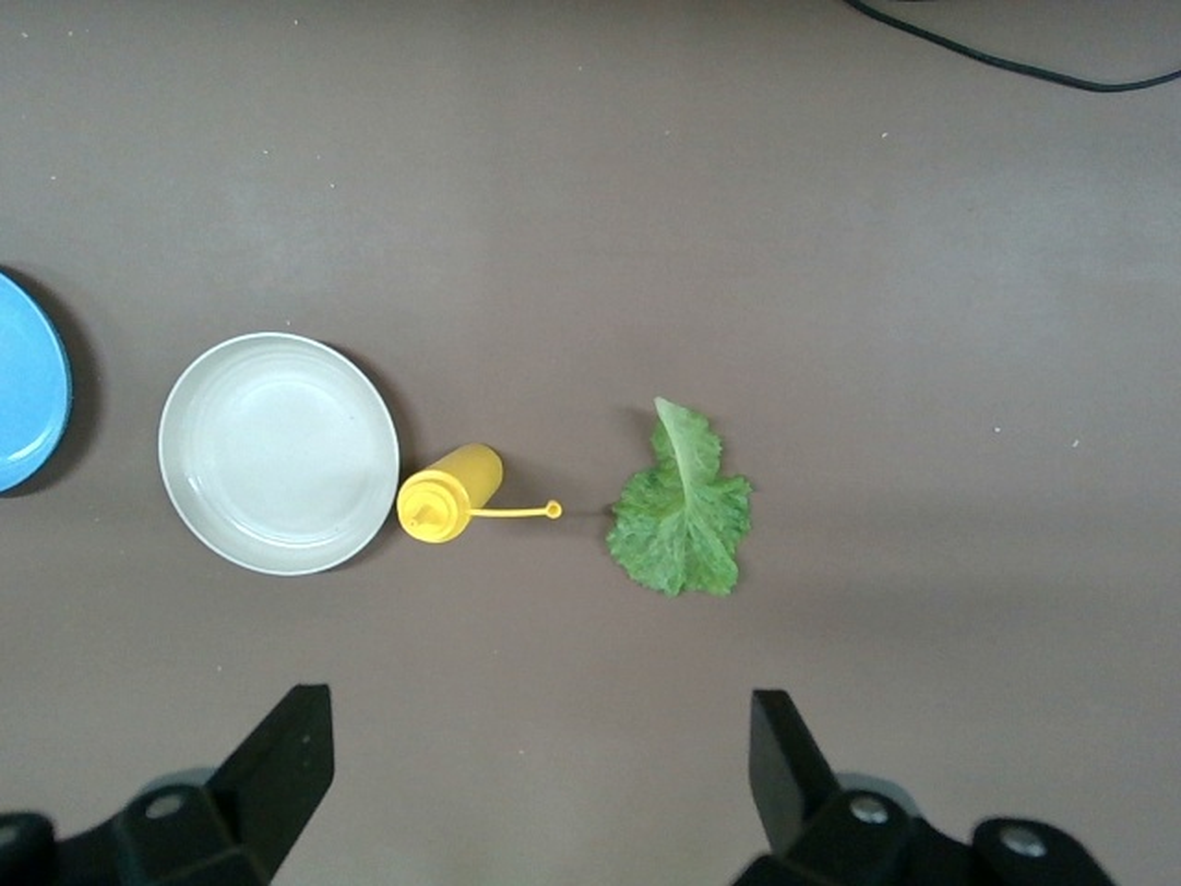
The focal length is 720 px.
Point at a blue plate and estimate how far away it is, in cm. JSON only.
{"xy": [34, 368], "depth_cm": 58.0}
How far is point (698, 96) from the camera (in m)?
0.55
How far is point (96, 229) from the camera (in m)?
0.58
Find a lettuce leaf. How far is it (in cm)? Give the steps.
Location: (683, 515)
Endpoints: (657, 589), (717, 436)
Size in pixels = √((717 − 657)² + (589 − 436)²) = 164 px
Actual size ≈ 13.7 cm
Depth = focal length × actual size / size in pixels = 720 × 13.7 / 164 = 60.1 cm
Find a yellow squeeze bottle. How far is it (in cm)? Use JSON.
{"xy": [449, 493], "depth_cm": 44.5}
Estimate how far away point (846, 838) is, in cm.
9.8
